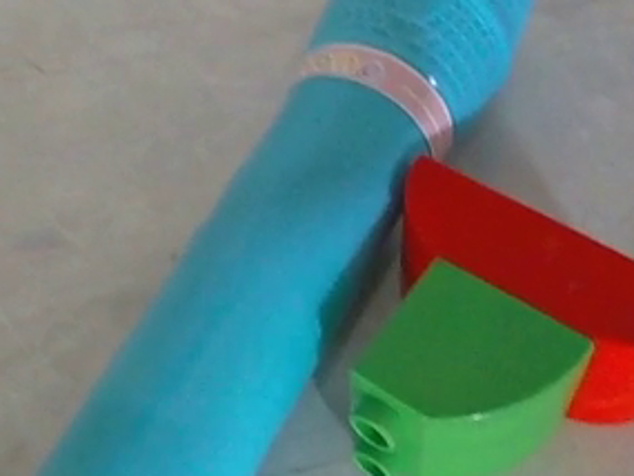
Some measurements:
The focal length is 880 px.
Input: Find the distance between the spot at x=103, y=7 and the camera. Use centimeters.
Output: ~25.8 cm
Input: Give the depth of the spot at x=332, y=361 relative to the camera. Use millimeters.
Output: ~186 mm
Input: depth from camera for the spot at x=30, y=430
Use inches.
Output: ~7.1 in
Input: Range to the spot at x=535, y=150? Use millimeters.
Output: ~218 mm
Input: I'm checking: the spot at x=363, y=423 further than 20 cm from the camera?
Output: no
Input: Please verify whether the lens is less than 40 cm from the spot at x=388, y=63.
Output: yes
